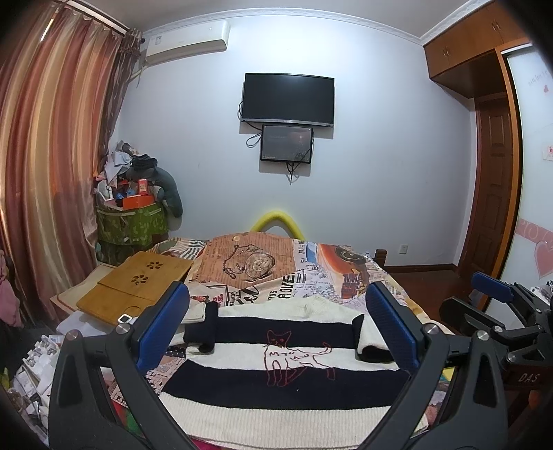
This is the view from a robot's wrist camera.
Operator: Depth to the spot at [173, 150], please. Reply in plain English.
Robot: About 1.65 m.
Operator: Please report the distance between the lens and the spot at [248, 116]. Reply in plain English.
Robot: 1.51 m or so.
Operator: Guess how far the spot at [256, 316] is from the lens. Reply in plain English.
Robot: Close to 0.51 m.
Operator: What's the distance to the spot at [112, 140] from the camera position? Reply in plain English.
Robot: Somewhere near 1.52 m.
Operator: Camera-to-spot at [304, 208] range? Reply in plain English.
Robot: Somewhere near 1.75 m.
